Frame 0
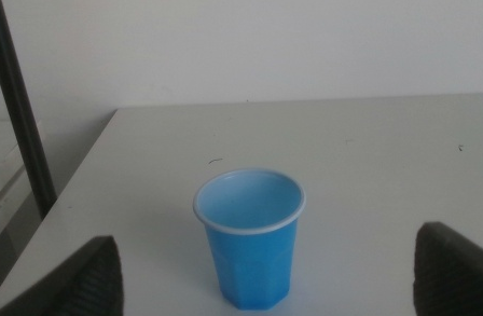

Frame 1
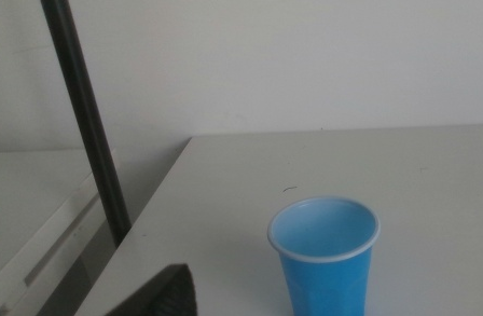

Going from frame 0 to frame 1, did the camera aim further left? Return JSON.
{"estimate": "yes"}
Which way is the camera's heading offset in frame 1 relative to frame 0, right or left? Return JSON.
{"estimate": "left"}
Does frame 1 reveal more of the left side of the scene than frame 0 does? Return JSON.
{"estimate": "yes"}
